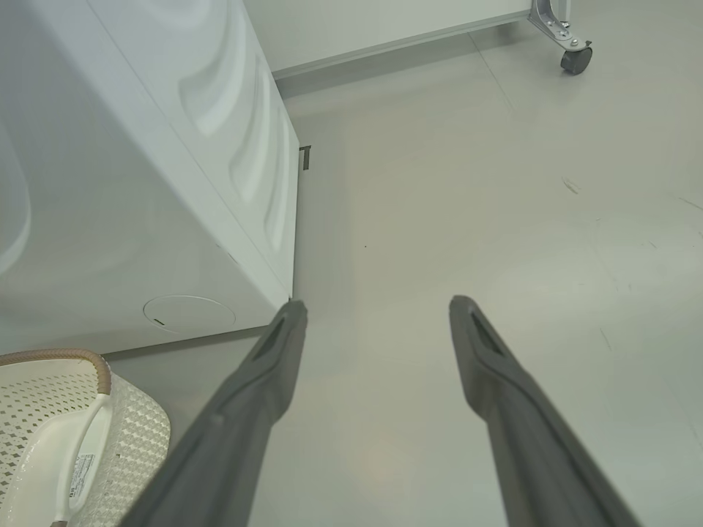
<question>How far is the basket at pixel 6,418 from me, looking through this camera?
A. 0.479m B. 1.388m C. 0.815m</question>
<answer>A</answer>
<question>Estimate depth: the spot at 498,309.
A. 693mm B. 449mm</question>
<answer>B</answer>
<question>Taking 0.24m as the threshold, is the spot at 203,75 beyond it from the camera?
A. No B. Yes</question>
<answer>B</answer>
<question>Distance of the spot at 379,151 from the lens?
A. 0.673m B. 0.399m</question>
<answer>A</answer>
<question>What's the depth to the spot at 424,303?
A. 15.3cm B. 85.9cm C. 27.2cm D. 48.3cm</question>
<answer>D</answer>
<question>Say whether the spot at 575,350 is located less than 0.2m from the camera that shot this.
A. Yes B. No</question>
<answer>B</answer>
